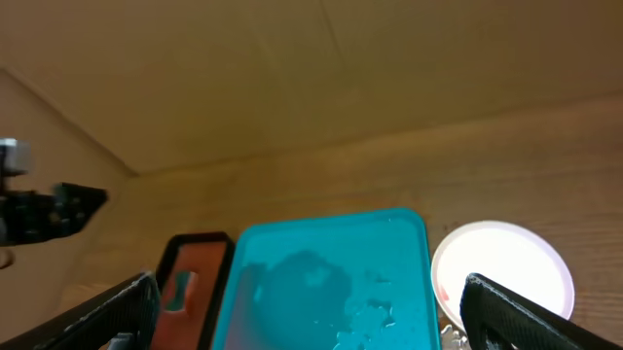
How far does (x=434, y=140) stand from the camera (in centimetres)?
70.5

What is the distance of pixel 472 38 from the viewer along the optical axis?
0.562 meters

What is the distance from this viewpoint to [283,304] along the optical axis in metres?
0.610

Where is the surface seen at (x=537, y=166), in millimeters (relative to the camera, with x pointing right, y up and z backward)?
(422, 13, -577)

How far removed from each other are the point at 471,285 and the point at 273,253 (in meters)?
0.632

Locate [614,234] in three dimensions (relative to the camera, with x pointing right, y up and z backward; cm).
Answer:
(45.8, -9.2, -46.9)

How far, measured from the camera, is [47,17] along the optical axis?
0.668 metres

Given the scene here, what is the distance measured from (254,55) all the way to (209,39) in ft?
0.314

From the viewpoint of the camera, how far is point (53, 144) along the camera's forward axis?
0.935m

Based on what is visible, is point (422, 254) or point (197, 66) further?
point (197, 66)

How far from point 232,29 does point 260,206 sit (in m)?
0.408

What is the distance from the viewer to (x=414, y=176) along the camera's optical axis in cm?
67.0

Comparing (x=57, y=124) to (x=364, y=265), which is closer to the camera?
(x=364, y=265)

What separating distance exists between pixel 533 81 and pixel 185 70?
0.732 m

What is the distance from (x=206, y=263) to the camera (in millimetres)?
747

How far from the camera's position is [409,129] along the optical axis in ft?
2.463

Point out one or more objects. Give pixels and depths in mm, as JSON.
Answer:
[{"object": "plate", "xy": [501, 262], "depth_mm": 501}, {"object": "tray", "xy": [331, 272], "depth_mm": 611}]

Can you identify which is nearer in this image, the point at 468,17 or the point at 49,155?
the point at 468,17
